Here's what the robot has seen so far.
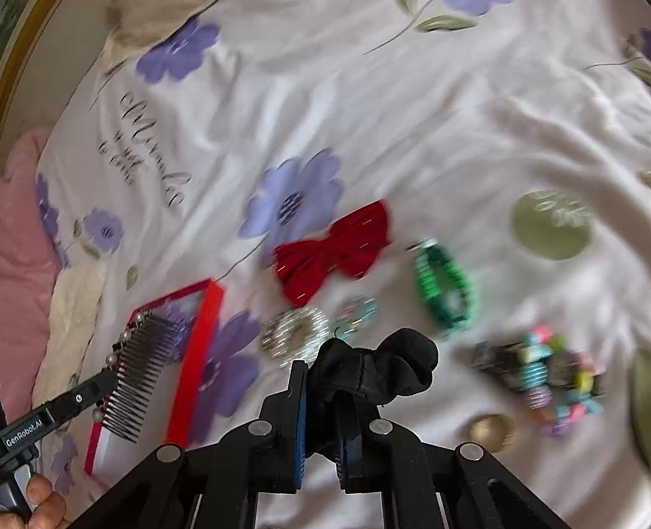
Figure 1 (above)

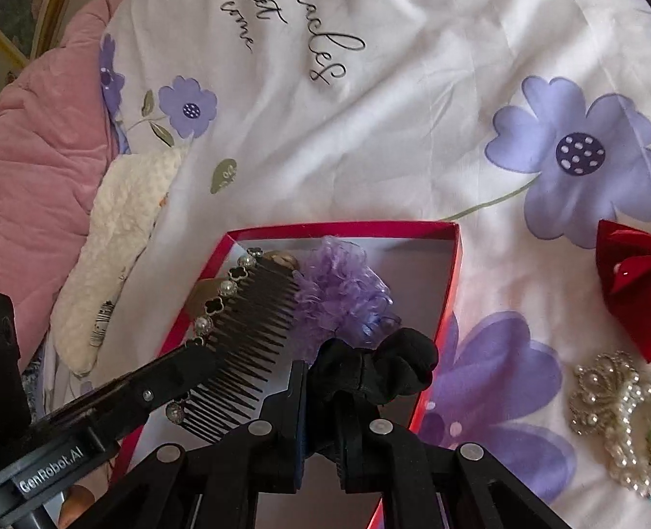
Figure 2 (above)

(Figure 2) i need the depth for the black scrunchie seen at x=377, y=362 9.1 centimetres.
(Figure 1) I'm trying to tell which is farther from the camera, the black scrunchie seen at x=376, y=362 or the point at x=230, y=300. The point at x=230, y=300.
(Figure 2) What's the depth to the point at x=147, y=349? 28.2 centimetres.
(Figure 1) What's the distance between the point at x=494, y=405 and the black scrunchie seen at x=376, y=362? 10.2 centimetres.
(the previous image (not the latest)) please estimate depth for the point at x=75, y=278 59.4 centimetres.
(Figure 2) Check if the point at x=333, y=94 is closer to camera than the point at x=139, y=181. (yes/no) Yes.
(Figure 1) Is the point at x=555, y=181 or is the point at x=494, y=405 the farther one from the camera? The point at x=555, y=181.
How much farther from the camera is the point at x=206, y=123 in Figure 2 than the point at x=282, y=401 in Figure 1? 36.9 centimetres.
